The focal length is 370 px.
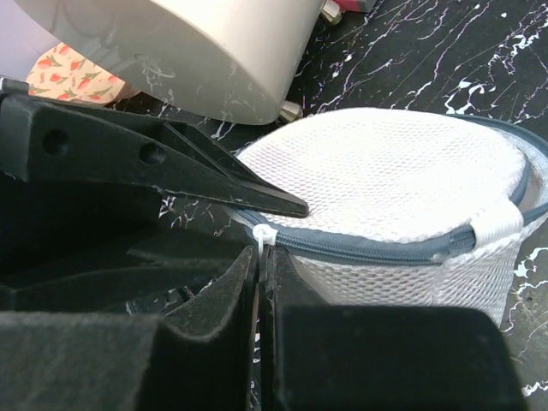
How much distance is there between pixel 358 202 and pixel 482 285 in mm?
64

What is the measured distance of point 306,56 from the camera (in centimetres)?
42.7

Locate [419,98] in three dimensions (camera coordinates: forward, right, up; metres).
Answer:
(0.348, 0.138, 0.102)

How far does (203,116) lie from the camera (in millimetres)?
481

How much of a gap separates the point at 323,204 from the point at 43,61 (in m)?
0.69

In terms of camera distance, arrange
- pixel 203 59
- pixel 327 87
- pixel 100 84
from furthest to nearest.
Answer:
pixel 100 84, pixel 327 87, pixel 203 59

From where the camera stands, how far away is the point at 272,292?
0.09 metres

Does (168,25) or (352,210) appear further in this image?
(168,25)

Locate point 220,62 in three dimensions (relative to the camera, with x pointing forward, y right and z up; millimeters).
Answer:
(276, -39, 106)

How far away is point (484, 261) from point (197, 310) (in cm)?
12.3

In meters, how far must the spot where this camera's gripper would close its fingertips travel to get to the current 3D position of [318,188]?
0.05

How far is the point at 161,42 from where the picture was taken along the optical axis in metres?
0.28

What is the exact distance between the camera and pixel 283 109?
0.39 metres

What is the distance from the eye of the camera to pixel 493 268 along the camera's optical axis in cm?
15.4

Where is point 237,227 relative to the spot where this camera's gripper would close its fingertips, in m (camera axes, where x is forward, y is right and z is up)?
(0.257, -0.034, -0.005)

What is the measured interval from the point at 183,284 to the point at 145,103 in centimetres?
45.3

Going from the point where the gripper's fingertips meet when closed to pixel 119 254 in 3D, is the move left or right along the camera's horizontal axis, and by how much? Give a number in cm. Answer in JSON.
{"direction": "left", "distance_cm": 5.6}

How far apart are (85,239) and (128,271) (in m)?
0.02

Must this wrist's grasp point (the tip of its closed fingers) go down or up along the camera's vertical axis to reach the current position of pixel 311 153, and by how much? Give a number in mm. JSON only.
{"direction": "up", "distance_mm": 45}

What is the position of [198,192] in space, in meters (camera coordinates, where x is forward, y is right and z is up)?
(0.149, -0.030, 0.005)

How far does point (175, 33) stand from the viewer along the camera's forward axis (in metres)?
0.26

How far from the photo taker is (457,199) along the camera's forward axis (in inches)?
6.13

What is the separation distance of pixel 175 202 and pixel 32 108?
36.1cm

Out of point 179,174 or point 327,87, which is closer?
point 179,174

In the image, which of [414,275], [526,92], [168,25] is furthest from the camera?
[526,92]

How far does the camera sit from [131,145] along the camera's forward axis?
0.423 ft

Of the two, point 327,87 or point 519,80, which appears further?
point 327,87
